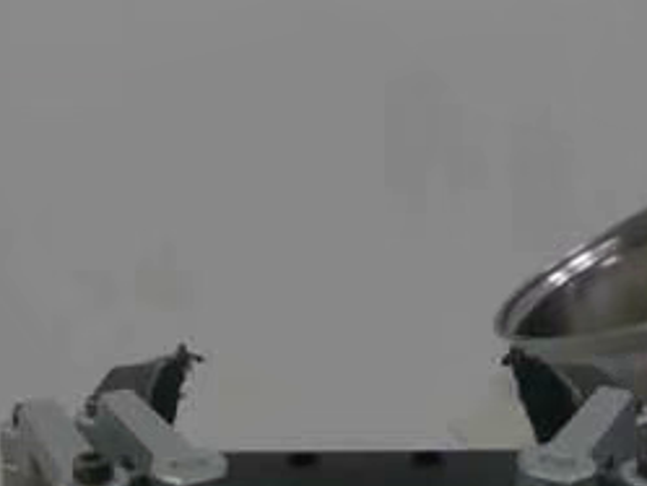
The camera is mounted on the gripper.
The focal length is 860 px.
Q: Point (487,219) is how far from the camera?
1) 1466 mm
2) 314 mm
3) 679 mm
A: 3)
Q: how far away is point (196,152) from the camera in this shot
1) 1033 mm
2) 638 mm
3) 1673 mm
4) 2709 mm
A: 2)
Q: What's the distance to point (224,48) from the camera position?
1) 276 mm
2) 641 mm
3) 420 mm
4) 976 mm
A: 2)
Q: depth from camera for point (424,128)
1) 671 mm
2) 1004 mm
A: 1)
Q: Need depth of point (341,232) from the camera.
1) 655 mm
2) 1452 mm
3) 976 mm
A: 1)
Q: What depth does the camera see point (294,159) at?
1) 649 mm
2) 2048 mm
3) 1396 mm
4) 952 mm
A: 1)
Q: In this image, is point (307,191) over 1200 mm away from the camera?
1) No
2) Yes
A: 1)
